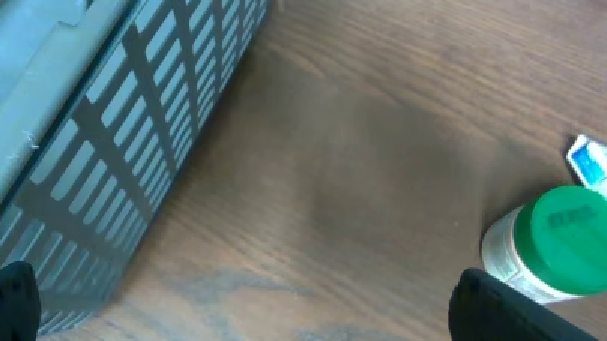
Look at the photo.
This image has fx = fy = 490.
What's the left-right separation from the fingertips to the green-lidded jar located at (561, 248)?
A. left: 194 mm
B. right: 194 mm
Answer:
B
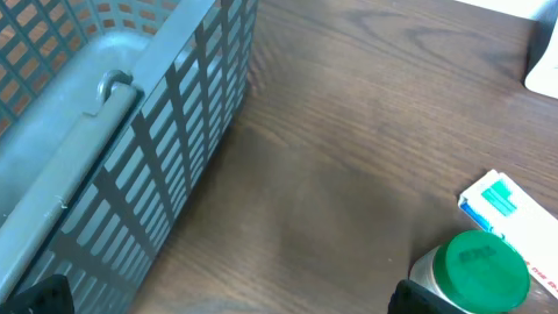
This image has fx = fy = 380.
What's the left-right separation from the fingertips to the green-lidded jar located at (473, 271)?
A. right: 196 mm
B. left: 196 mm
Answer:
A
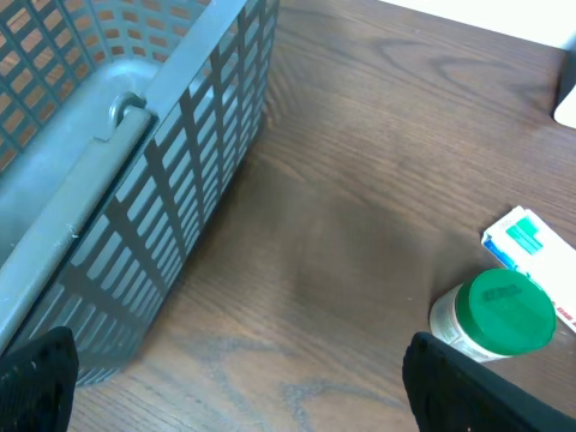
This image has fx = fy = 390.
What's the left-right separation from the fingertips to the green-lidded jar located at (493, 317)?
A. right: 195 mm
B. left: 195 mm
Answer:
A
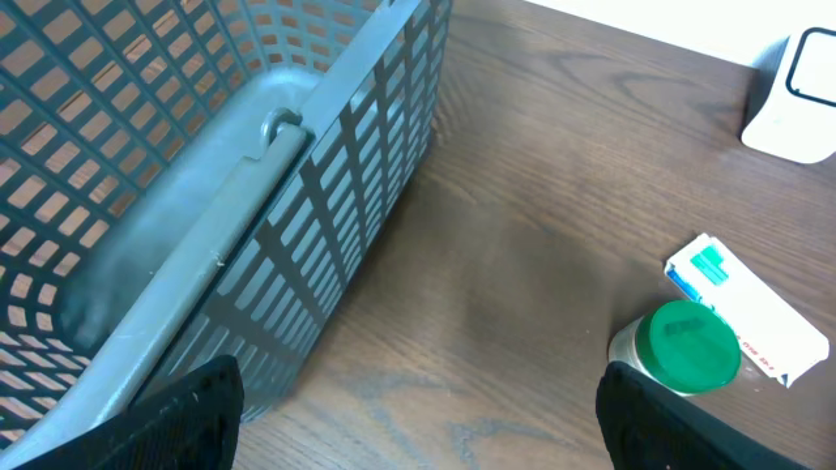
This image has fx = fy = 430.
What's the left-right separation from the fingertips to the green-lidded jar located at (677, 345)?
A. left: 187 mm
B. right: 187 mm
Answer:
B
